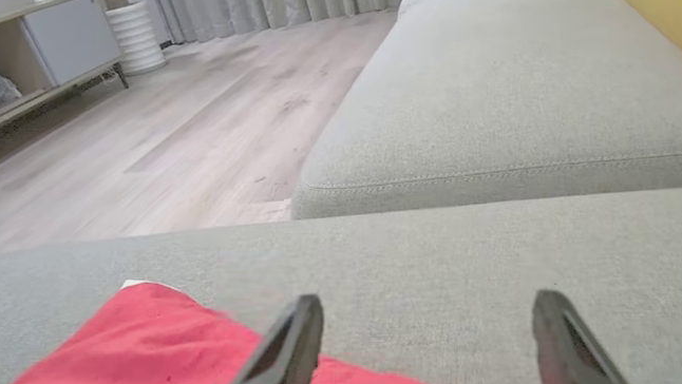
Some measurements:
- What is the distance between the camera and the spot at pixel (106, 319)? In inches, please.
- It's 13 in away.
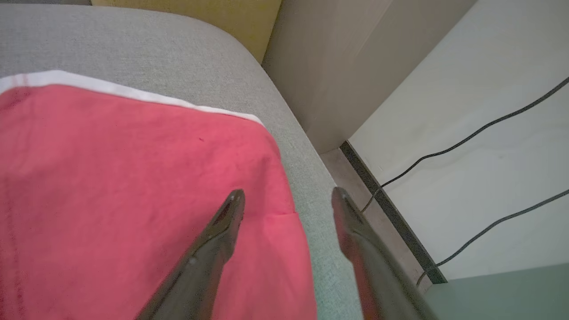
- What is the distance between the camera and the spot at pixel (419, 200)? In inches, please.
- It's 25 in away.
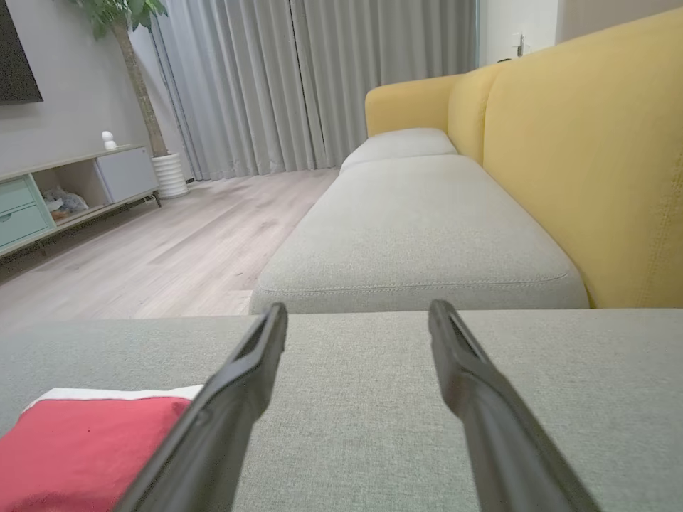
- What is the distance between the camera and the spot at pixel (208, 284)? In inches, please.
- It's 58 in away.
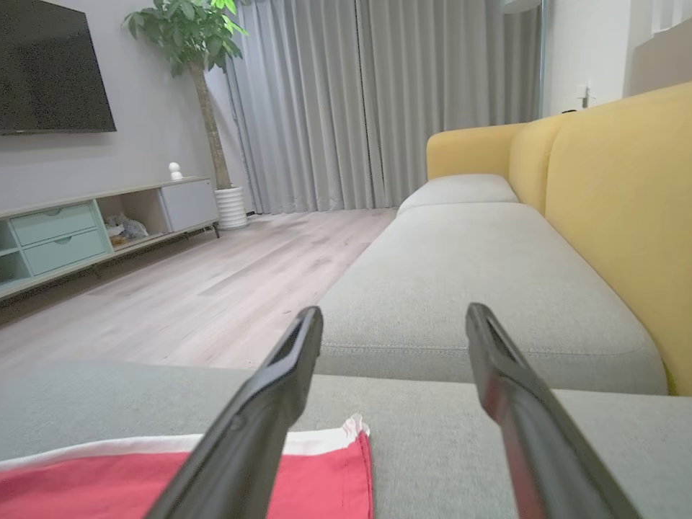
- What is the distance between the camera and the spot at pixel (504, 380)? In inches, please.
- It's 3 in away.
